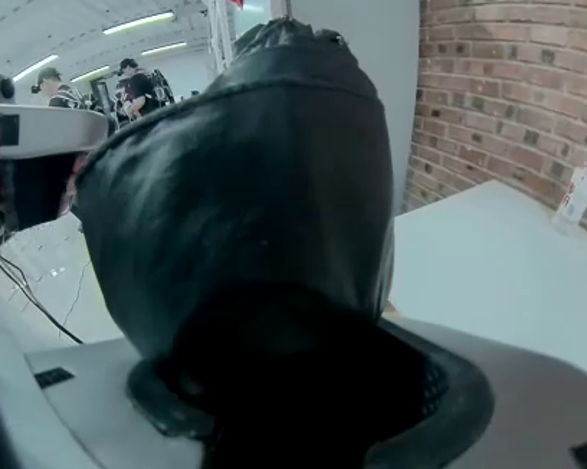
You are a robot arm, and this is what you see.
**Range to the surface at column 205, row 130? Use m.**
approximately 0.071 m

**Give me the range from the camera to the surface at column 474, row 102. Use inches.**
approximately 19.3 in

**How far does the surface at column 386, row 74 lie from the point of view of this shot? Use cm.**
approximately 54.7 cm

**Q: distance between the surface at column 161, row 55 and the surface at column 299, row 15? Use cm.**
approximately 569.9 cm

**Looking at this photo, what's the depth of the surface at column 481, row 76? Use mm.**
approximately 425 mm

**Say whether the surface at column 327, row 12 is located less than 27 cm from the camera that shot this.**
no

